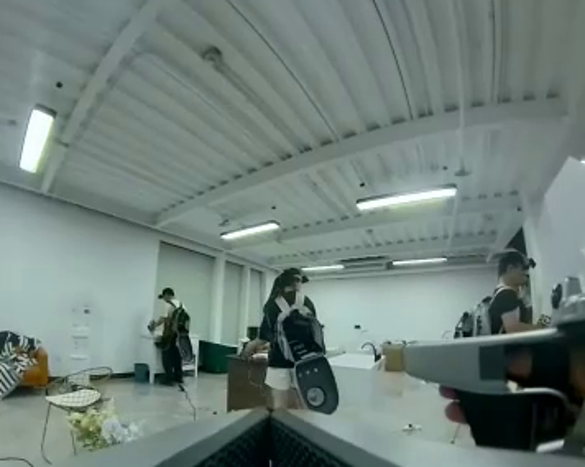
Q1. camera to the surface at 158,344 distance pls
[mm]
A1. 3269 millimeters

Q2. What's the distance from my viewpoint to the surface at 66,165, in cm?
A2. 243.9 centimeters

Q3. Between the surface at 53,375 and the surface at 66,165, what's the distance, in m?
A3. 2.880 meters

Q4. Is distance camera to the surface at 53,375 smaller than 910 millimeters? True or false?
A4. false

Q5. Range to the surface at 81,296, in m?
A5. 2.800 meters

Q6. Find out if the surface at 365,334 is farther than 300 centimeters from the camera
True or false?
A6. true

